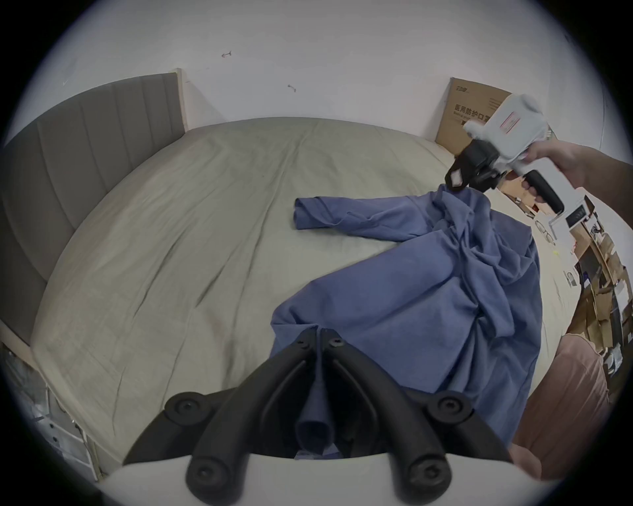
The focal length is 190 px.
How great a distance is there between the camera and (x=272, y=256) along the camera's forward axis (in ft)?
0.626

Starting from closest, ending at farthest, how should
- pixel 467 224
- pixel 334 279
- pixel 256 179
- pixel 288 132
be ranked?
pixel 334 279 → pixel 467 224 → pixel 256 179 → pixel 288 132

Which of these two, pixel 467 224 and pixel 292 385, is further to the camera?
pixel 467 224

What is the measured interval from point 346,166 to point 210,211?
274mm

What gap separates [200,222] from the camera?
0.217 metres

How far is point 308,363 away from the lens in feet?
0.271

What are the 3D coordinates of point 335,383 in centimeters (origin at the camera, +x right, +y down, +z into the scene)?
(0.9, 6.3, 7.6)

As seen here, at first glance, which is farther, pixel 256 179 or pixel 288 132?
pixel 288 132

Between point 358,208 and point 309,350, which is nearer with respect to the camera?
point 309,350

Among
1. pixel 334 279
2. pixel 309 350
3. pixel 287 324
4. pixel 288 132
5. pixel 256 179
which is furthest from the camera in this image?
pixel 288 132

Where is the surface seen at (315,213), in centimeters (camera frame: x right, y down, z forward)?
(-0.2, -4.7, 21.4)

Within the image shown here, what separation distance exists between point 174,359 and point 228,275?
0.312 feet

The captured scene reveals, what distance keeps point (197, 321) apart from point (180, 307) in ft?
0.086

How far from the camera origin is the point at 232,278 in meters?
0.168

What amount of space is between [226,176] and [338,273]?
11.13 inches

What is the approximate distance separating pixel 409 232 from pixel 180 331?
274 mm

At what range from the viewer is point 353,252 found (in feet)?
0.664

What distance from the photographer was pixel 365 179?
0.329 meters

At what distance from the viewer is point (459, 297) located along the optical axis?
0.150 meters

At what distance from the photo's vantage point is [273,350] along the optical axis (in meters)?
0.129

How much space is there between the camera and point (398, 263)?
0.175 meters

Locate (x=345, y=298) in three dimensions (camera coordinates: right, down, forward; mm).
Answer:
(24, 38, 152)

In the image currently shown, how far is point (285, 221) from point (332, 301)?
12.1cm
